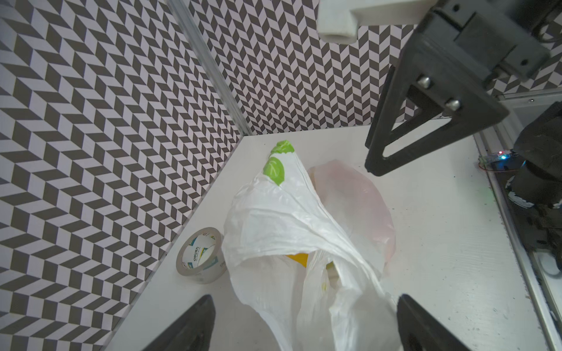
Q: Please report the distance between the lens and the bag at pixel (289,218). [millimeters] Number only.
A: 149
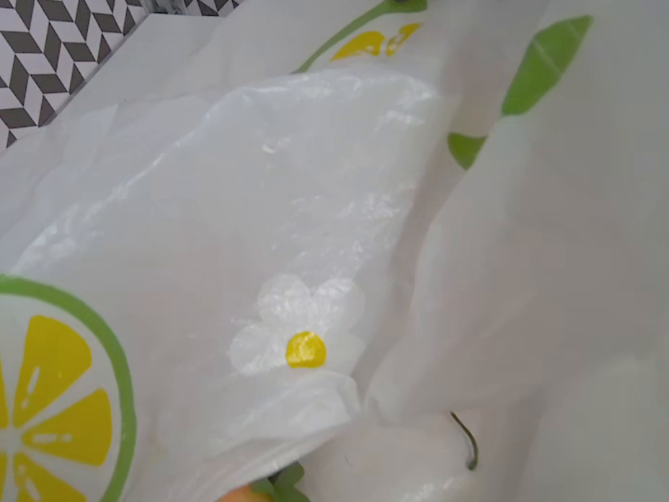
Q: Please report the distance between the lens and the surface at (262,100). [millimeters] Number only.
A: 155
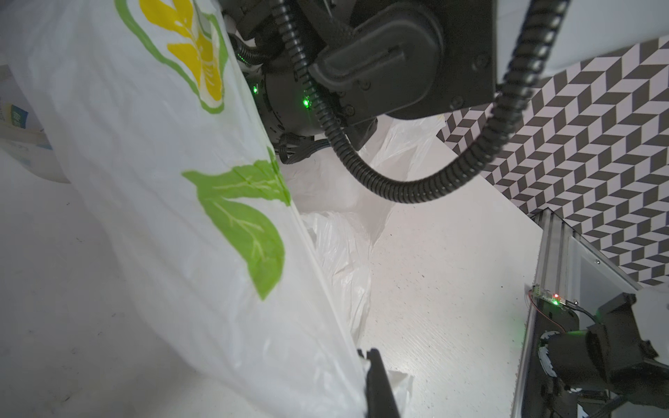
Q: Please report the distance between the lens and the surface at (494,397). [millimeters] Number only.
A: 282
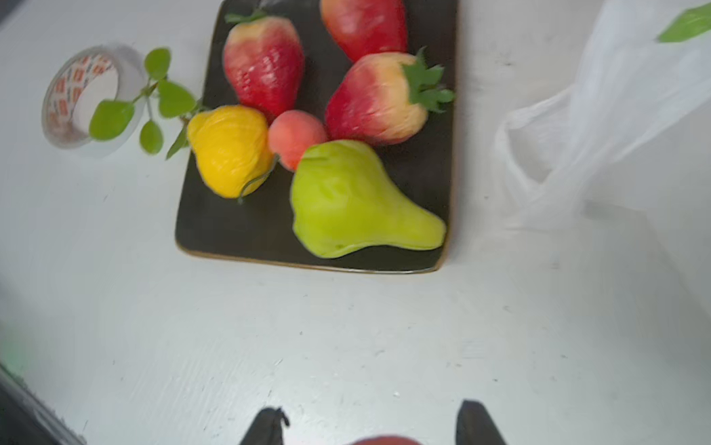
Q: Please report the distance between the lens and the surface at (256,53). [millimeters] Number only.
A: 299
